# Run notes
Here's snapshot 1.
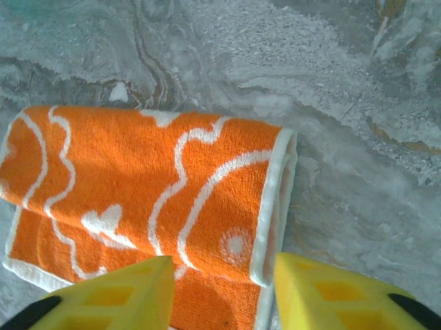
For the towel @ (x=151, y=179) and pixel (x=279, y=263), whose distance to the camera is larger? the towel @ (x=151, y=179)
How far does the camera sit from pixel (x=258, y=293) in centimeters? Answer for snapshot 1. It's about 15.6 centimetres away.
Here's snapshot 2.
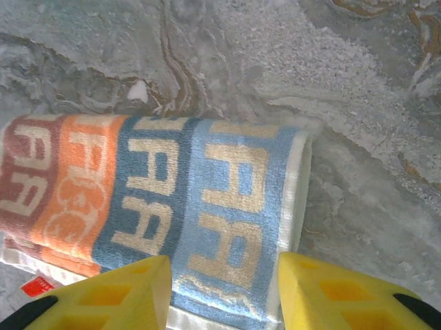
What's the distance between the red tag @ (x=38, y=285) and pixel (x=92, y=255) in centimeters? Somewhere around 9.0 centimetres.
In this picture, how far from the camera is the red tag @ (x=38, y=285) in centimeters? 22.6 centimetres or so.
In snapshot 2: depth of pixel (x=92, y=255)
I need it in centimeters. Maybe 18.2 centimetres.
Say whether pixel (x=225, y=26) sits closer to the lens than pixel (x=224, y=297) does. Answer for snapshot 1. No.
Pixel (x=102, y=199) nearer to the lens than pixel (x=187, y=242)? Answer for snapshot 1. No.
